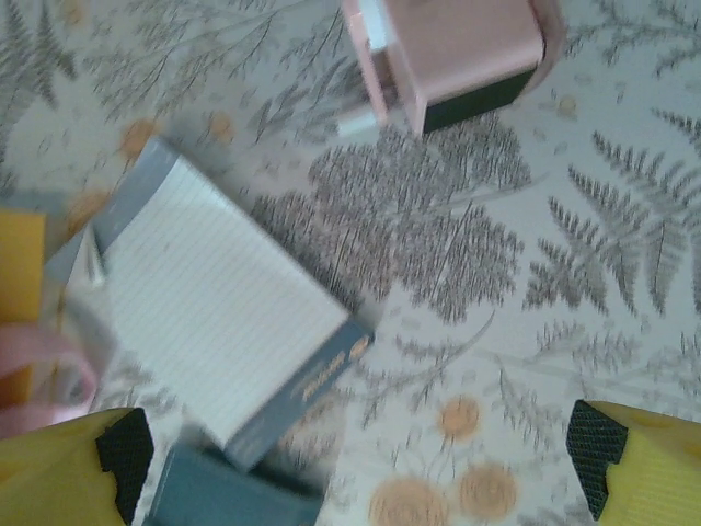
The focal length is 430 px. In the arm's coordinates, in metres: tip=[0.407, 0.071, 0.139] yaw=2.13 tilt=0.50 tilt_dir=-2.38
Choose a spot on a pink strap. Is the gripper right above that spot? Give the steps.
Pink strap: pixel (27, 344)
Where the gripper would land: (383, 345)
Gap right in the image ≈ -0.183 m
Gap up in the image ≈ 0.002 m
Image right, in the arm's axes = (cos(yaw), sin(yaw)) = (cos(2.13), sin(2.13)) = (-0.531, 0.848)
Image up, in the arm's axes = (-sin(yaw), cos(yaw)) = (-0.848, -0.531)
Move = gap right × image right + gap up × image up = -0.183 × (-0.531, 0.848) + 0.002 × (-0.848, -0.531) = (0.095, -0.156) m
New position = tip + move = (0.407, 0.071) + (0.095, -0.156) = (0.502, -0.085) m
Distance to move = √(0.095² + (-0.156)²) = 0.183 m
Lined up (within 0.02 m)? 0.183 ≥ 0.02, so no
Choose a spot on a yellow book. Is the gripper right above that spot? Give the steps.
Yellow book: pixel (20, 227)
Where the gripper would land: (383, 345)
Gap right in the image ≈ -0.183 m
Gap up in the image ≈ 0.062 m
Image right, in the arm's axes = (cos(yaw), sin(yaw)) = (cos(2.13), sin(2.13)) = (-0.531, 0.848)
Image up, in the arm's axes = (-sin(yaw), cos(yaw)) = (-0.848, -0.531)
Move = gap right × image right + gap up × image up = -0.183 × (-0.531, 0.848) + 0.062 × (-0.848, -0.531) = (0.045, -0.188) m
New position = tip + move = (0.407, 0.071) + (0.045, -0.188) = (0.452, -0.117) m
Distance to move = √(0.045² + (-0.188)²) = 0.193 m
Lined up (within 0.02 m)? 0.193 ≥ 0.02, so no
